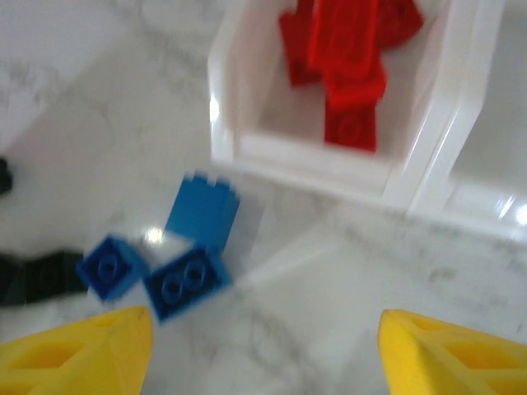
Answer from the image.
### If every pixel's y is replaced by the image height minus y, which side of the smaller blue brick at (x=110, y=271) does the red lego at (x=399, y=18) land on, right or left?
right

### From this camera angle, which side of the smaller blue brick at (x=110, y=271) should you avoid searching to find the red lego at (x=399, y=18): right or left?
left

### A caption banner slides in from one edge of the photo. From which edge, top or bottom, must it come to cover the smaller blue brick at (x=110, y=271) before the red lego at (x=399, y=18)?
bottom

